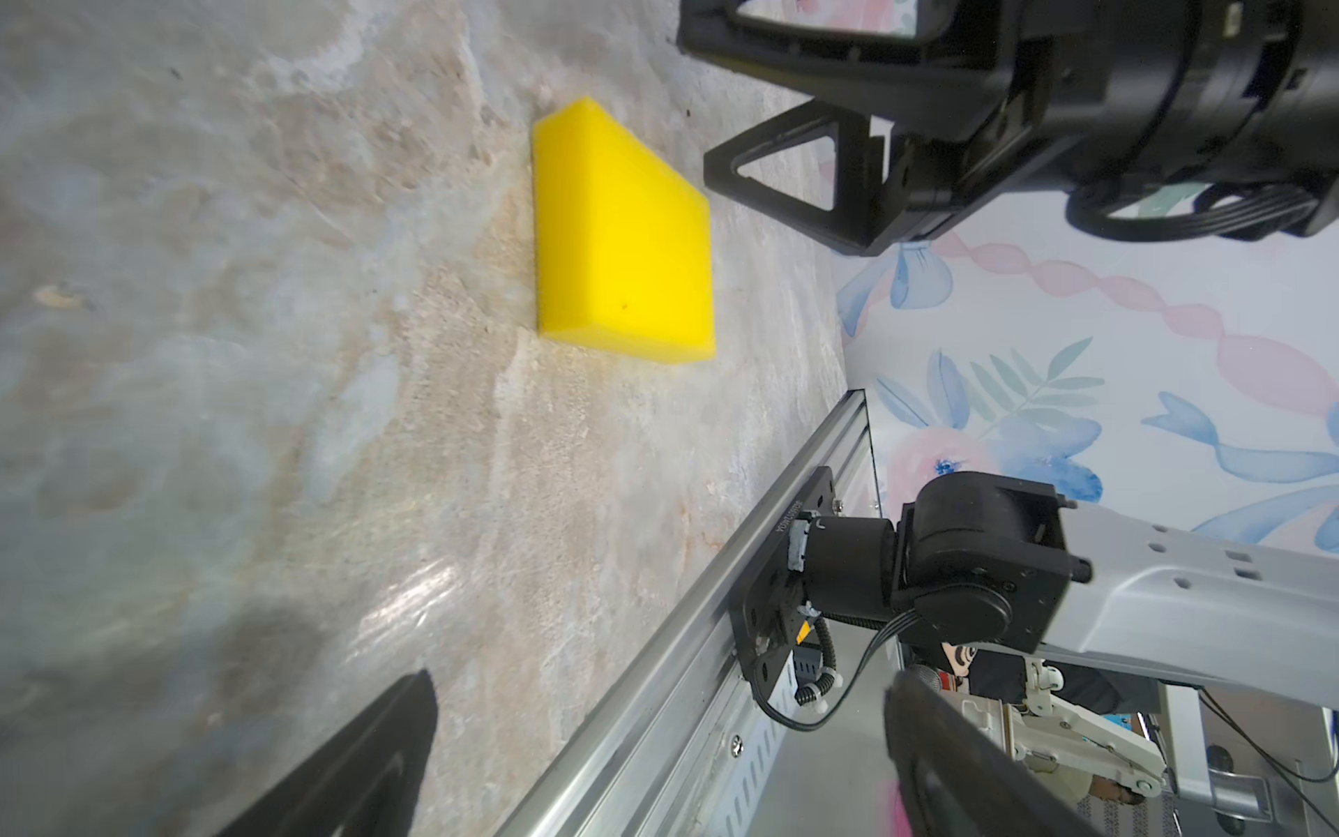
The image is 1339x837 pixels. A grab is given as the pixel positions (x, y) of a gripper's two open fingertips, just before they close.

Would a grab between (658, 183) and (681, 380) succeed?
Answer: Yes

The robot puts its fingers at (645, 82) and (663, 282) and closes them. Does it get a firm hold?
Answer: No

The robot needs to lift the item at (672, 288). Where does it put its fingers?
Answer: [[550, 99], [554, 360]]

